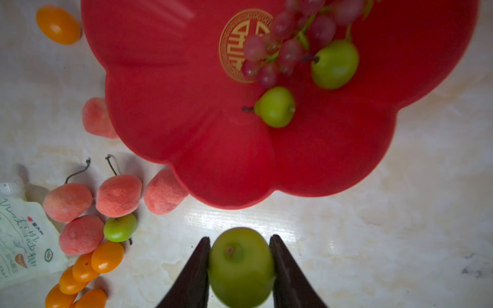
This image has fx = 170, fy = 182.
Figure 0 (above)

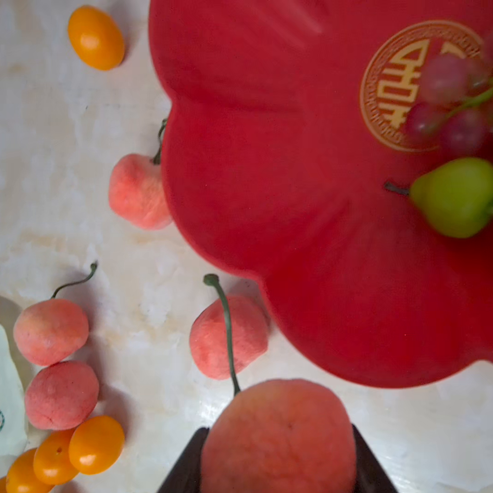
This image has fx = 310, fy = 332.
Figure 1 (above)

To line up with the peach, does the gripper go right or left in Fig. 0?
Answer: Left
